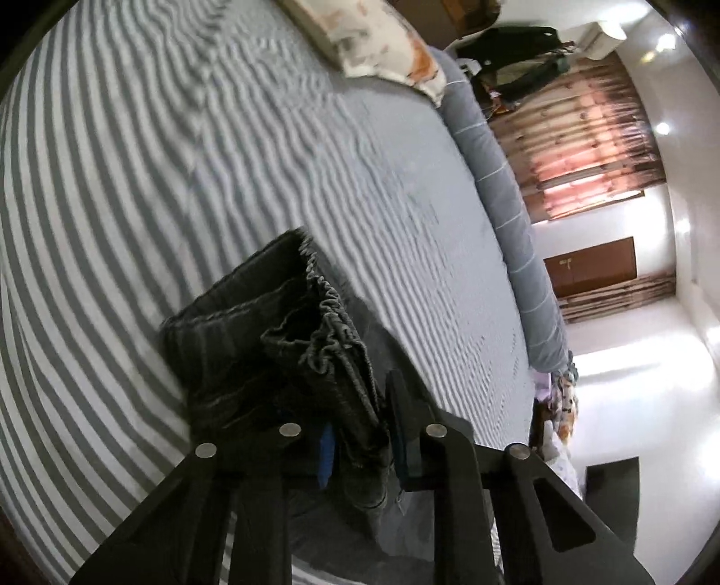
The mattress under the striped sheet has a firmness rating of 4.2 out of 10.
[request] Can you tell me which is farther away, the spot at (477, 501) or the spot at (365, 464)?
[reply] Looks like the spot at (365, 464).
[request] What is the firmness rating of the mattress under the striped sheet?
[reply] 4.2 out of 10
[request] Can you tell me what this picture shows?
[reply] A gripper is at a piece of dark clothing on a bed with a grey and white striped sheet, in a room with curtains, white walls and ceiling lights.
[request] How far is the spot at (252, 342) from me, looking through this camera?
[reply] Roughly 141 mm.
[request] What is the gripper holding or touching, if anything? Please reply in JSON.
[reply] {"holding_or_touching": "dark fabric garment"}
